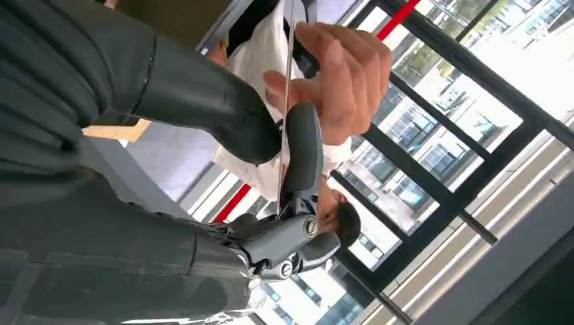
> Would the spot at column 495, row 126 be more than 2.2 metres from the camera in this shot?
Yep.
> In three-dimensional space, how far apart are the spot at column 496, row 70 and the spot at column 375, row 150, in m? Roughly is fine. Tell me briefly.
Best guess: 1.5 metres.
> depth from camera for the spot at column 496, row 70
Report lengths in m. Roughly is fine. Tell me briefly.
Looks like 3.0 metres.
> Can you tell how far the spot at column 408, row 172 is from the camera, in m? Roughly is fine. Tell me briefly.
Looks like 3.2 metres.
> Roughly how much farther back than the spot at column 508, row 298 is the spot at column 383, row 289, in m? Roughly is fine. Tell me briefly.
Just about 0.6 metres.
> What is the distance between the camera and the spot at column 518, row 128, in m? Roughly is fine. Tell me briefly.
The spot at column 518, row 128 sits about 2.9 metres away.
